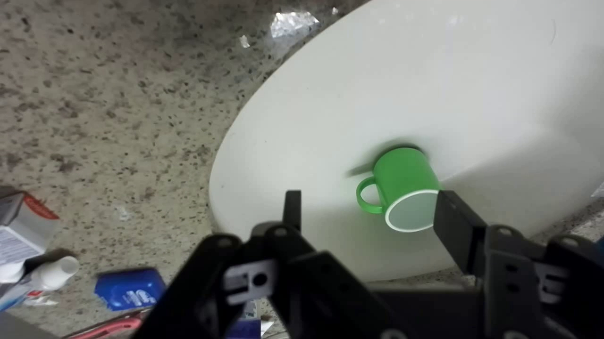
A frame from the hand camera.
1. Estimate how far from the lens the spot at column 407, row 20 is. Reply in plain English.
Estimated at 0.309 meters.
2. Estimate how far from the lens the spot at column 133, row 133 is. Reply in plain English.
Estimated at 0.216 meters.
3. Estimate how far from the lens the spot at column 268, row 62 is. Reply in plain English.
Estimated at 0.201 meters.
4. Estimate how far from the lens the spot at column 576, row 73 is. Reply in plain English.
Estimated at 0.362 meters.
5. Estimate how far from the lens the spot at column 281, row 104 is. Reply in plain English.
Estimated at 0.343 meters.
6. Estimate how far from the lens the spot at column 413, row 212 is. Reply in plain English.
Estimated at 0.428 meters.
